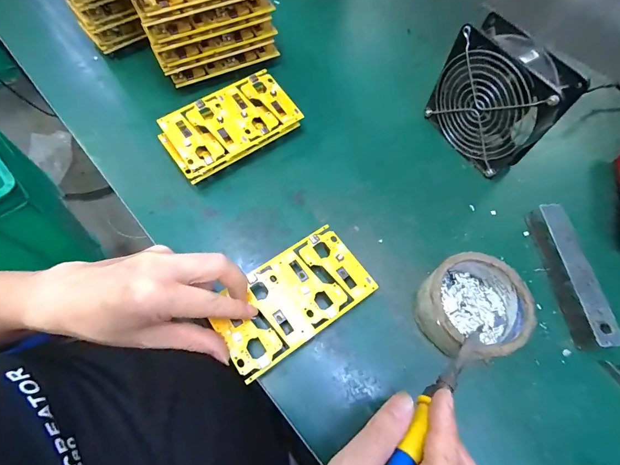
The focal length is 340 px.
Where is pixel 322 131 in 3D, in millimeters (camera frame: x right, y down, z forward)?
(15, -122, 405)

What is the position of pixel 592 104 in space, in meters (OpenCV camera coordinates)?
(0.373, -0.169, 0.443)

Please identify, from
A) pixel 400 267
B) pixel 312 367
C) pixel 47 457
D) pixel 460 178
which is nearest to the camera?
pixel 47 457

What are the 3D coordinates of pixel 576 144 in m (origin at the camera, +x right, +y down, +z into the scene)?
(0.329, -0.109, 0.415)

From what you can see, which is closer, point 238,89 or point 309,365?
point 309,365

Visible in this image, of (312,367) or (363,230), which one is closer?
(312,367)

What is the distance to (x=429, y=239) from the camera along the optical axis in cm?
35.1

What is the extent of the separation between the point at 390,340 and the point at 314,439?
4.05 inches

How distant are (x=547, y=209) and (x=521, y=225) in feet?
0.091

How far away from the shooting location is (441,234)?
0.354 meters

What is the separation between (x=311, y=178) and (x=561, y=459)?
333 mm

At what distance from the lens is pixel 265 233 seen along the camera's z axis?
349 mm

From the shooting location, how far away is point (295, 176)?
37.7cm

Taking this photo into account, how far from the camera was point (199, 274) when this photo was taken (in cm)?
24.7

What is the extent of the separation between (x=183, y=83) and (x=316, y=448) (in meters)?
0.417

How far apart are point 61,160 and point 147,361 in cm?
117.0

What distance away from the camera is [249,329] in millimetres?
287

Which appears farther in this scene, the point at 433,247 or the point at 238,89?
the point at 238,89

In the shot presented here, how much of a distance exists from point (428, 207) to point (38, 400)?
37.8 cm

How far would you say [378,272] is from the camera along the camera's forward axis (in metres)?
0.333

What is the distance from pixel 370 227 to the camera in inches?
14.01

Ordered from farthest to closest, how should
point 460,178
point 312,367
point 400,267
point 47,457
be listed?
point 460,178, point 400,267, point 312,367, point 47,457

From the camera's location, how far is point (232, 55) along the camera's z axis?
416 mm
